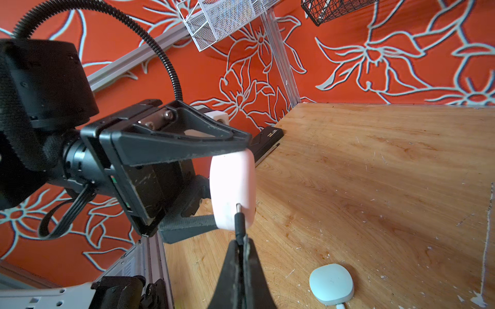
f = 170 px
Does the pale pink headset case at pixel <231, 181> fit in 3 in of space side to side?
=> yes
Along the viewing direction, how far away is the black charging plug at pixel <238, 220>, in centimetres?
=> Depth: 10.2 cm.
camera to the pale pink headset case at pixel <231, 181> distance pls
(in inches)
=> I'd estimate 4.3 in.
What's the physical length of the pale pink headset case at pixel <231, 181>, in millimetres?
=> I'd say 49 mm.
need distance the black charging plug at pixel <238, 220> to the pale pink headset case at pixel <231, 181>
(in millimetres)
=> 22 mm
